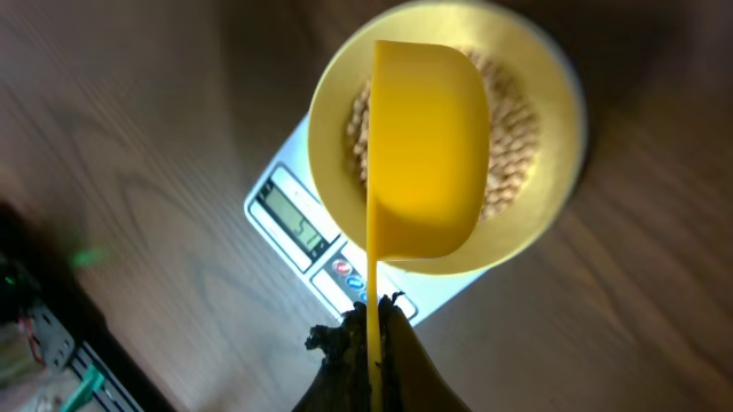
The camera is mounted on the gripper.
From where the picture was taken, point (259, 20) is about 0.269 metres away.
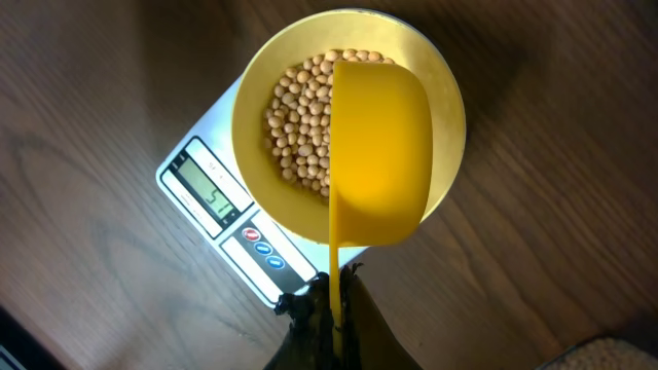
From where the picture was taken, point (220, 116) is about 0.239 metres away.
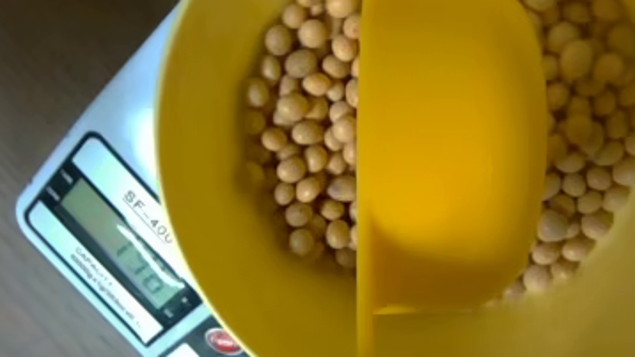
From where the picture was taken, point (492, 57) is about 0.095 metres away.
